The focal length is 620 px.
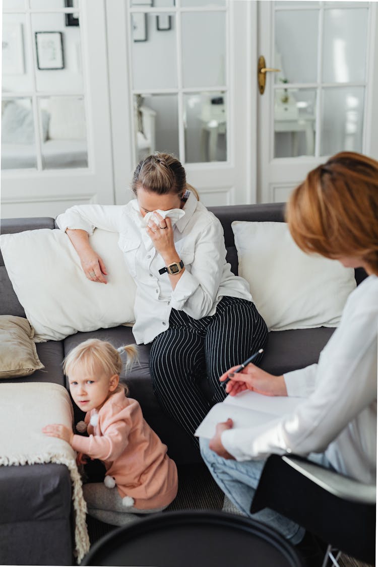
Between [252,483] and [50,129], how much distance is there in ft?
7.41

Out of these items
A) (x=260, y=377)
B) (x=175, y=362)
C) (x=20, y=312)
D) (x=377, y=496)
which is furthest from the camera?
(x=20, y=312)

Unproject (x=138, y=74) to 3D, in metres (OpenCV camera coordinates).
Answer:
(-0.25, -1.03, 3.07)

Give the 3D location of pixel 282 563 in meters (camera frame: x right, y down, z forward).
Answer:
(0.17, 0.51, 1.14)

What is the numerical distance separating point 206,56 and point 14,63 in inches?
37.1

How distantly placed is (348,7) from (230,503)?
100.0 inches

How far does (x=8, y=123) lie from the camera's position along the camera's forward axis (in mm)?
3146

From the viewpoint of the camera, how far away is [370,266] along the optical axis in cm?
116

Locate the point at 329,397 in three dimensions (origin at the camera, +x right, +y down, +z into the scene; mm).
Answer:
(262, 213, 1162)

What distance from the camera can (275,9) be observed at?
3.11 m

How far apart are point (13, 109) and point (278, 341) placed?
1805 mm

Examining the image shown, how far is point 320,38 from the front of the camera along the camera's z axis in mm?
3188

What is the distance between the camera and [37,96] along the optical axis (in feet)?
9.87

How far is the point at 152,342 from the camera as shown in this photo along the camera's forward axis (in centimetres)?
223

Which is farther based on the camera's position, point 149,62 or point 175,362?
point 149,62

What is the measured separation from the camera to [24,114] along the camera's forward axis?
3105 mm

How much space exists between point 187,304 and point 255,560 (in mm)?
1108

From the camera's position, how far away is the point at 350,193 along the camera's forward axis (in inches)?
44.1

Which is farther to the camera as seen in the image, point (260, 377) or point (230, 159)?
point (230, 159)

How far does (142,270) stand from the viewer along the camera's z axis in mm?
2297

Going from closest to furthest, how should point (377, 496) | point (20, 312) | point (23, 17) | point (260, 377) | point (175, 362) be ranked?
point (377, 496)
point (260, 377)
point (175, 362)
point (20, 312)
point (23, 17)

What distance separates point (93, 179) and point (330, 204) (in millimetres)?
2114

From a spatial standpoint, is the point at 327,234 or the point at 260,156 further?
the point at 260,156
